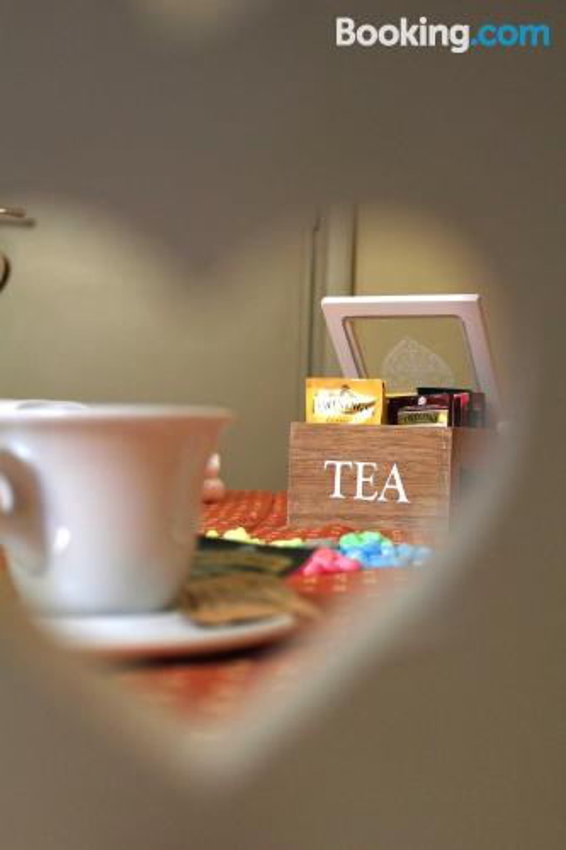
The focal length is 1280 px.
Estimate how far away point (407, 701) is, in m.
0.831
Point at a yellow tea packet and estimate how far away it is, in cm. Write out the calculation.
Location: (345, 400)
Edge pixels: (306, 400), (383, 402)
Size in pixels = √((383 − 306)² + (402 − 400)²) = 77 px
Actual size ≈ 7.7 cm
Distance from the camera = focal length × actual size / size in pixels = 1280 × 7.7 / 77 = 128.0 cm
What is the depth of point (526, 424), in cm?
103.3
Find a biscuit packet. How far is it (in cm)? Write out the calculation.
Location: (242, 599)
Edge pixels: (182, 597), (318, 611)
Size in pixels = √((318 − 182)² + (611 − 597)²) = 137 px
Actual size ≈ 7.7 cm
Distance from the camera = focal length × actual size / size in pixels = 1280 × 7.7 / 137 = 71.9 cm
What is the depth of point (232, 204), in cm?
102.1
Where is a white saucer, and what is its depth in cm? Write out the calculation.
Location: (160, 634)
Edge pixels: (34, 621), (289, 631)
Size in pixels = √((289 − 34)² + (631 − 621)²) = 255 px
Actual size ≈ 13.5 cm
Distance from the camera = focal length × actual size / size in pixels = 1280 × 13.5 / 255 = 67.8 cm
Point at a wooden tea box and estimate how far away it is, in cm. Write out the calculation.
Location: (384, 475)
Edge pixels: (289, 480), (486, 471)
Size in pixels = √((486 − 289)² + (480 − 471)²) = 197 px
Actual size ≈ 17.2 cm
Distance from the camera = focal length × actual size / size in pixels = 1280 × 17.2 / 197 = 111.8 cm
